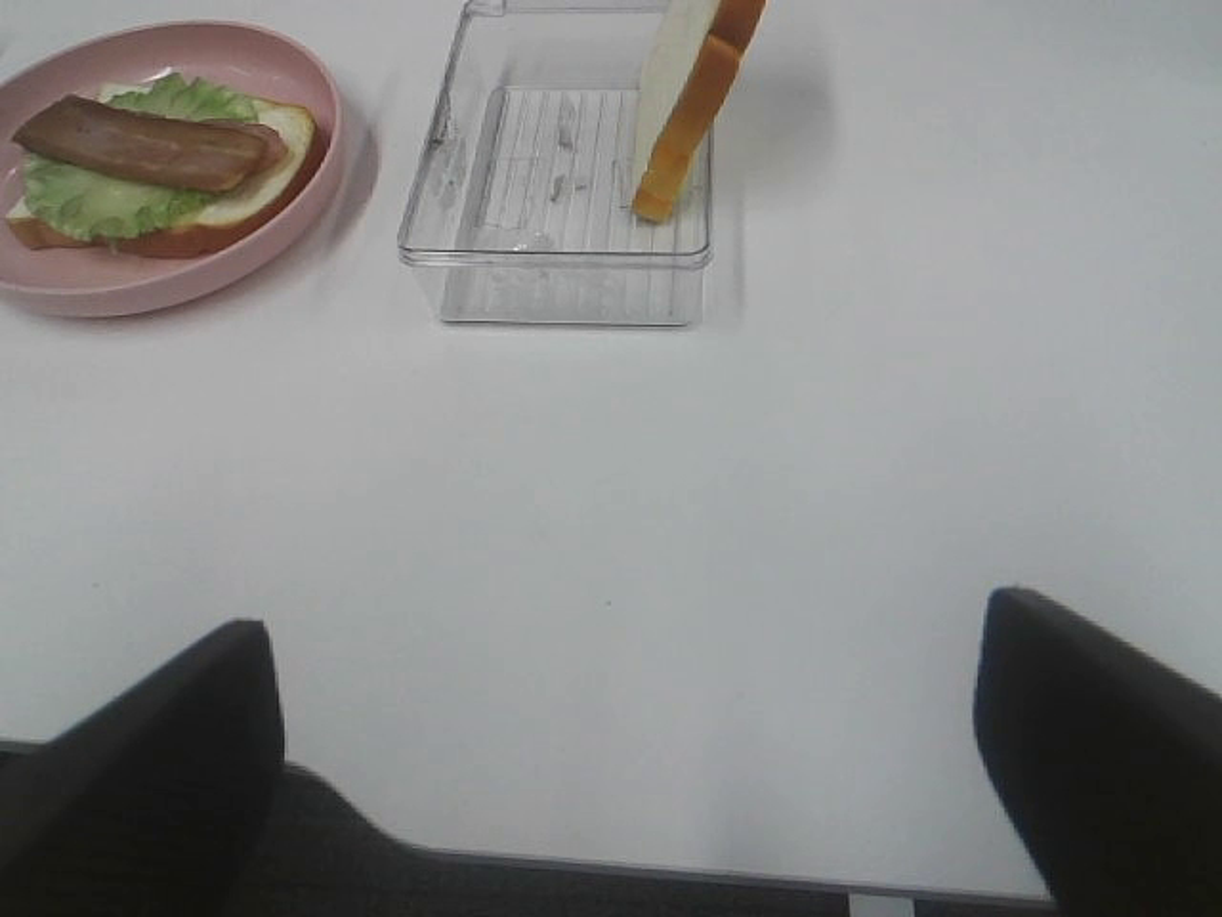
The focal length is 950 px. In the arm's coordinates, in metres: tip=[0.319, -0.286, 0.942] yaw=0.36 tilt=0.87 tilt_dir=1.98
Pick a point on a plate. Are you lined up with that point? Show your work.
Plate: pixel (62, 281)
Going straight down, the gripper lands at: (633, 842)
Offset right in the picture ≈ -0.262 m
Offset up in the picture ≈ 0.247 m
Picture right, in the arm's axes = (cos(yaw), sin(yaw)) = (cos(0.36), sin(0.36)) = (0.936, 0.352)
Picture up, in the arm's axes = (-sin(yaw), cos(yaw)) = (-0.352, 0.936)
Move = offset right × picture right + offset up × picture up = -0.262 × (0.936, 0.352) + 0.247 × (-0.352, 0.936) = (-0.332, 0.139) m
Goal = tip + move = (0.319, -0.286) + (-0.332, 0.139) = (-0.013, -0.147) m
Distance to move = √((-0.332)² + 0.139²) = 0.360 m
Lined up (within 0.02 m)? 0.360 ≥ 0.02, so no
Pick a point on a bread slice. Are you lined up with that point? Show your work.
Bread slice: pixel (690, 71)
Going straight down, the gripper lands at: (633, 842)
Offset right in the picture ≈ 0.029 m
Offset up in the picture ≈ 0.283 m
Picture right, in the arm's axes = (cos(yaw), sin(yaw)) = (cos(0.36), sin(0.36)) = (0.936, 0.352)
Picture up, in the arm's axes = (-sin(yaw), cos(yaw)) = (-0.352, 0.936)
Move = offset right × picture right + offset up × picture up = 0.029 × (0.936, 0.352) + 0.283 × (-0.352, 0.936) = (-0.072, 0.275) m
Goal = tip + move = (0.319, -0.286) + (-0.072, 0.275) = (0.247, -0.011) m
Distance to move = √((-0.072)² + 0.275²) = 0.284 m
Lined up (within 0.02 m)? 0.284 ≥ 0.02, so no
